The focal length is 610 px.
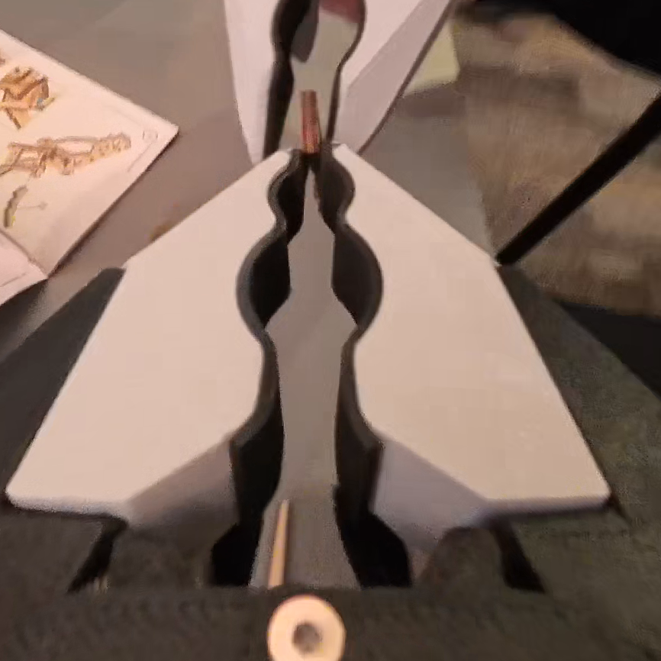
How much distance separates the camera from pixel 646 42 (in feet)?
0.964

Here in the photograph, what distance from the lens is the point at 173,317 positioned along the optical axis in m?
0.086

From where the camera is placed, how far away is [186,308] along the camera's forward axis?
0.087 metres

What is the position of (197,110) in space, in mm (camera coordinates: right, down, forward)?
(-63, -105, 274)

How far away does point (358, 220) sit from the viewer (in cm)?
10.3

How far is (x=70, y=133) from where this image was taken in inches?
9.82

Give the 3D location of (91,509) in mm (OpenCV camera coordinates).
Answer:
(-25, 17, 67)

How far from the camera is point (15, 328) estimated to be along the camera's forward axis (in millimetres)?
217

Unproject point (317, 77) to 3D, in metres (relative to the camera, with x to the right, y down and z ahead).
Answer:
(-0.007, -0.133, 0.301)

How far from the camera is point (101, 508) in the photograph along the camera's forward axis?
6.7cm

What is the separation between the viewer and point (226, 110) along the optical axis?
27.9cm

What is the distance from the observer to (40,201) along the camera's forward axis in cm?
23.4
